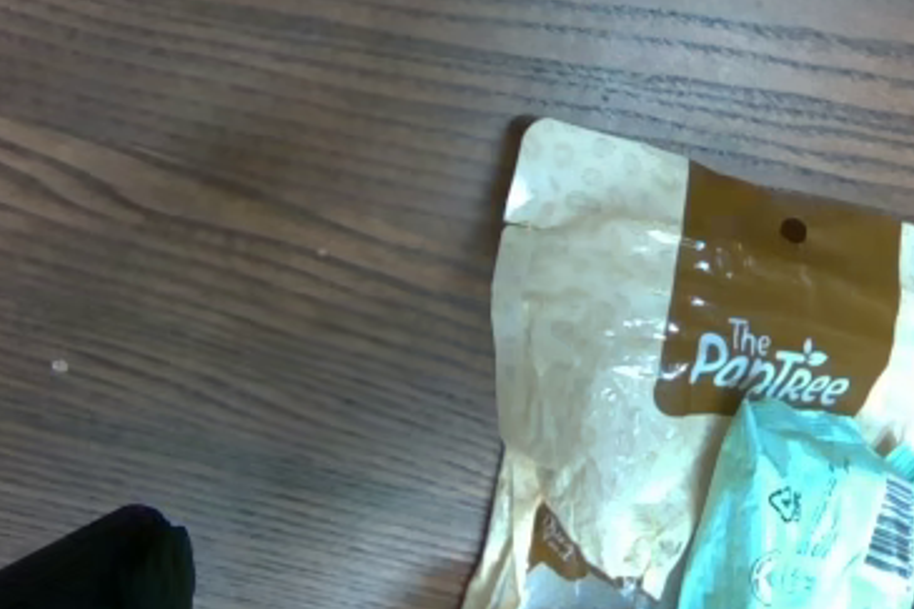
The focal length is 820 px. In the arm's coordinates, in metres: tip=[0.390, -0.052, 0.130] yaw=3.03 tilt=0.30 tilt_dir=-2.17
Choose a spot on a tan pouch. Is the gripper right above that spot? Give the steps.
Tan pouch: at (702, 289)
Spot straight below the gripper: (506, 322)
Error right in the image ≈ 0.047 m
Error up in the image ≈ 0.008 m
Image right, in the arm's axes = (cos(yaw), sin(yaw)) = (cos(3.03), sin(3.03)) = (-0.994, 0.111)
Image up, in the arm's axes = (-sin(yaw), cos(yaw)) = (-0.111, -0.994)
Move = error right * image right + error up * image up = 0.047 * (-0.994, 0.111) + 0.008 * (-0.111, -0.994) = (-0.048, -0.003) m
Target = tip + move = (0.390, -0.052) + (-0.048, -0.003) = (0.342, -0.055) m
Length of the move = sqrt((-0.048)^2 + (-0.003)^2) = 0.048 m
Lined up (within 0.02 m)? 0.048 >= 0.02, so no
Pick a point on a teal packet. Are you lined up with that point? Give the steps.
Teal packet: at (807, 555)
Spot straight below the gripper: (506, 322)
Error right in the image ≈ 0.073 m
Error up in the image ≈ -0.055 m
Image right, in the arm's axes = (cos(yaw), sin(yaw)) = (cos(3.03), sin(3.03)) = (-0.994, 0.111)
Image up, in the arm's axes = (-sin(yaw), cos(yaw)) = (-0.111, -0.994)
Move = error right * image right + error up * image up = 0.073 * (-0.994, 0.111) + (-0.055) * (-0.111, -0.994) = (-0.066, 0.063) m
Target = tip + move = (0.390, -0.052) + (-0.066, 0.063) = (0.324, 0.011) m
Length of the move = sqrt((-0.066)^2 + 0.063^2) = 0.091 m
Lined up (within 0.02 m)? 0.091 >= 0.02, so no
